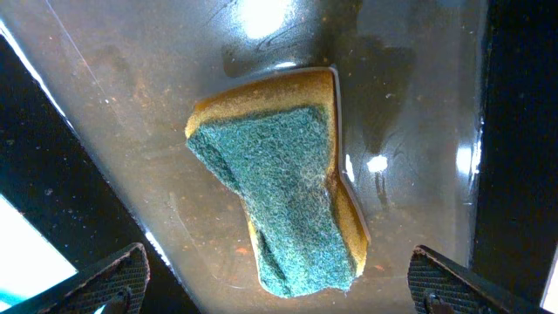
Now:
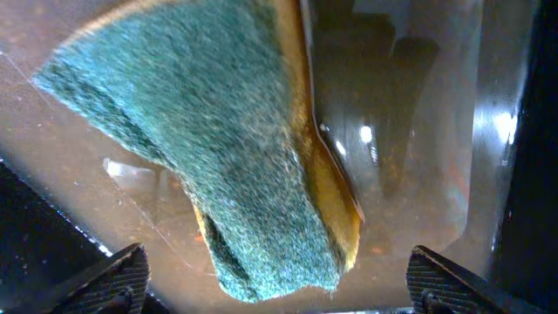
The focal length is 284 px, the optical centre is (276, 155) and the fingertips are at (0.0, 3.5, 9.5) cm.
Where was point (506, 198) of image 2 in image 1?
[474, 229]
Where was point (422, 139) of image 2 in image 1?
[414, 184]
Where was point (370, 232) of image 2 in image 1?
[374, 251]
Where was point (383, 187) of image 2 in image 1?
[384, 217]
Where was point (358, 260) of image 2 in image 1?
[365, 272]
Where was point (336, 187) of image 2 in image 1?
[351, 215]
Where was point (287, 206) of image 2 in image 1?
[319, 226]
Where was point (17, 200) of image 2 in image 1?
[114, 211]
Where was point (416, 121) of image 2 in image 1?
[409, 171]
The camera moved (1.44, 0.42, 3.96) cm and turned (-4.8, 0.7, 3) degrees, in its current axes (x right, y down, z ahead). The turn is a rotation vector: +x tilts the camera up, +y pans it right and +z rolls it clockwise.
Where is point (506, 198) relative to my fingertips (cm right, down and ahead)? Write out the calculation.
In image 1: (474, 229)
Lens distortion: small
With the camera's turn undone = (474, 229) rotated by (4.8, -0.7, -3) degrees = (469, 194)
Disparity in x = 469 - 506 = -37 px
Pixels from centre = 469 - 276 = 193 px
Depth = (focal length * move right - pixels from centre * move ahead) / disparity = (284 * 1.44 - 193 * 3.96) / (-37) = (408.96 - 764.28) / (-37) = -355.32 / (-37) = 9.6 cm
Right of the camera = (x - centre x) * depth / focal length = (506 - 276) * 9.6 / 284 = 7.8 cm
Down from the camera = (y - centre y) * depth / focal length = (198 - 155) * 9.6 / 284 = 1.5 cm
From the fingertips = (right, down, depth) - fingertips = (7.8, 1.5, 9.6) - (0.0, 3.5, 9.5) = (7.8, -2.0, 0.1) cm
Would closing now pinch that exact spot? no
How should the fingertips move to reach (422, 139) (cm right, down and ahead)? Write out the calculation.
In image 1: (414, 184)
Lens distortion: small
With the camera's turn undone = (414, 184) rotated by (4.8, -0.7, -3) degrees = (410, 153)
Disparity in y = 153 - 139 = 14 px
Pixels from centre = 153 - 155 = -2 px
Depth = (focal length * move down - pixels from centre * move ahead) / disparity = (284 * 0.42 - (-2) * 3.96) / 14 = (119.28 - (-7.92)) / 14 = 127.2 / 14 = 9.1 cm
Right of the camera = (x - centre x) * depth / focal length = (422 - 276) * 9.1 / 284 = 4.7 cm
Down from the camera = (y - centre y) * depth / focal length = (139 - 155) * 9.1 / 284 = -0.5 cm
From the fingertips = (right, down, depth) - fingertips = (4.7, -0.5, 9.1) - (0.0, 3.5, 9.5) = (4.7, -4.0, -0.4) cm
Would closing now pinch that exact spot? no
